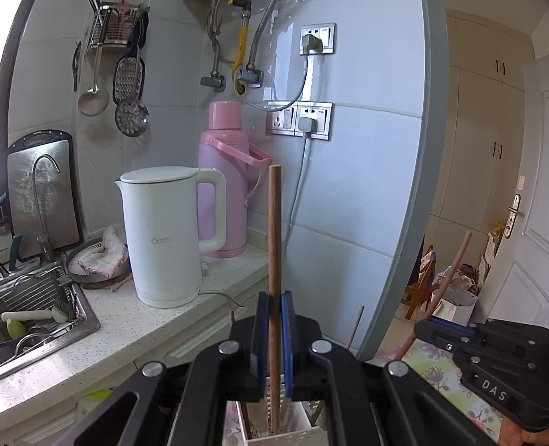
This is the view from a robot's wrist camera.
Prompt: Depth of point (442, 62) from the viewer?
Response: Around 0.446 meters

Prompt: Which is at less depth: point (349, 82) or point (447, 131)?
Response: Point (349, 82)

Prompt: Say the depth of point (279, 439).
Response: Around 0.192 meters

